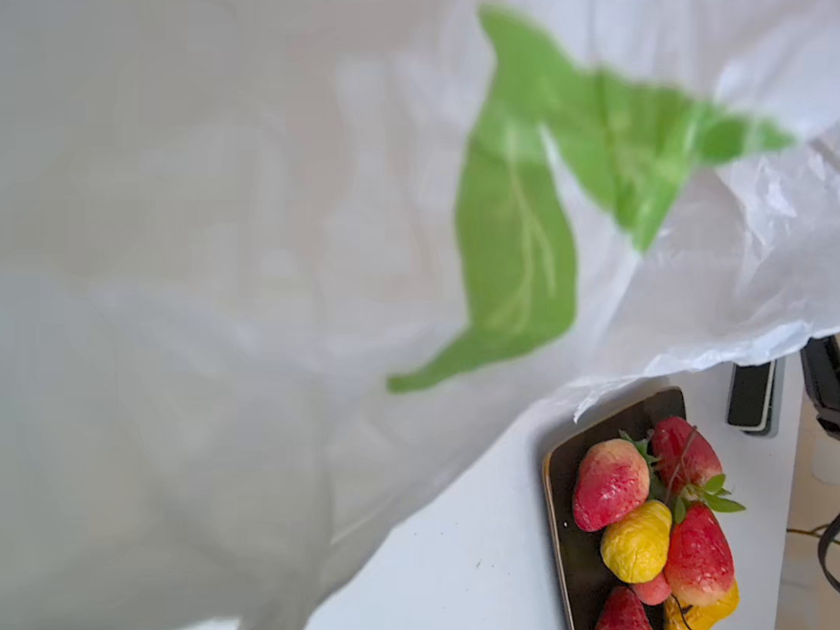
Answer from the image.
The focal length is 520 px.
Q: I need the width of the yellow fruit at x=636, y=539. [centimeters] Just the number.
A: 5.8
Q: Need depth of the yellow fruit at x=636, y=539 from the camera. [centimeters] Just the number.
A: 39.9
